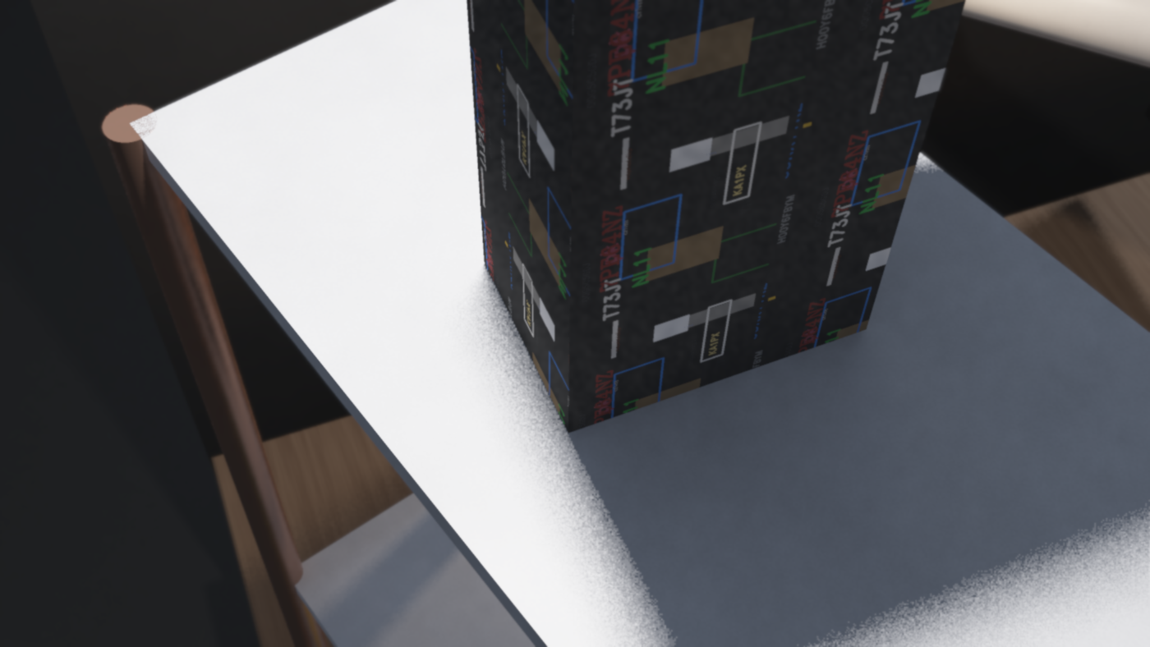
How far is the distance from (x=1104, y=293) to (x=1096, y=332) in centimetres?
84.1

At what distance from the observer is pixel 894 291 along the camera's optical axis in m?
0.37

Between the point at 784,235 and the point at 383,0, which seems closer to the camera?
the point at 784,235

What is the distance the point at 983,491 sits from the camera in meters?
0.33

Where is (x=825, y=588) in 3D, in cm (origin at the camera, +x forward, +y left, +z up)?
(31.5, -5.9, -6.2)

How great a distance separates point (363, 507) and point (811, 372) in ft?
2.31

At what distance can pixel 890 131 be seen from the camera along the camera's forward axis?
0.973 feet

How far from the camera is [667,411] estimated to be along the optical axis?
0.34 meters

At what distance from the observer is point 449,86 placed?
0.42 m

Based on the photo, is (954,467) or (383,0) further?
(383,0)

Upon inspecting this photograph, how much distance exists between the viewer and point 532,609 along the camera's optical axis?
0.31m

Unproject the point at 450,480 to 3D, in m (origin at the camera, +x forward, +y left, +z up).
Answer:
(0.332, 0.031, -0.039)

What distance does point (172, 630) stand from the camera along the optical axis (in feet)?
5.22

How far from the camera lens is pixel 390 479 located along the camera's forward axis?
102.5 centimetres

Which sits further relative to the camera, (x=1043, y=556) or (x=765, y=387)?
(x=765, y=387)

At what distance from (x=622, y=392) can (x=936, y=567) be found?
8.6 cm

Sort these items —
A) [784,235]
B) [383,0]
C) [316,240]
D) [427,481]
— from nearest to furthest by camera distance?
[784,235] < [427,481] < [316,240] < [383,0]

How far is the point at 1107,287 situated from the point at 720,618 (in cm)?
94.2

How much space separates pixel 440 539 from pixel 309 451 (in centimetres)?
41.1

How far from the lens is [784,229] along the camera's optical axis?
30.9cm

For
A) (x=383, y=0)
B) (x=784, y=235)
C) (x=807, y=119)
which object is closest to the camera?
(x=807, y=119)

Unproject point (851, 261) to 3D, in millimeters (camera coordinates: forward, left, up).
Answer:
(331, -68, 15)

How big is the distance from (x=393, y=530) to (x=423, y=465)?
33.2 cm
